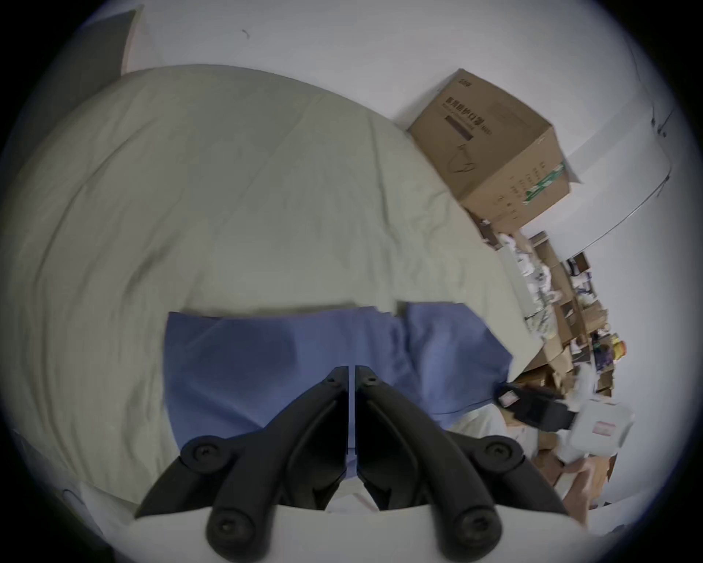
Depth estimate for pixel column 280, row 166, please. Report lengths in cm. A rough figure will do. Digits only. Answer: 28
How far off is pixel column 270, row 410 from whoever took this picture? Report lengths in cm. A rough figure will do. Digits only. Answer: 14
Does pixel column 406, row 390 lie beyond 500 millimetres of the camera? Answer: No
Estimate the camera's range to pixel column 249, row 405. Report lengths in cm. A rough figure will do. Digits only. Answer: 14
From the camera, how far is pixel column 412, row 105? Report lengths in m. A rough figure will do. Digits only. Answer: 0.78
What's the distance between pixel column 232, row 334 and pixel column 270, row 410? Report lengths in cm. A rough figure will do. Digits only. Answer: 7
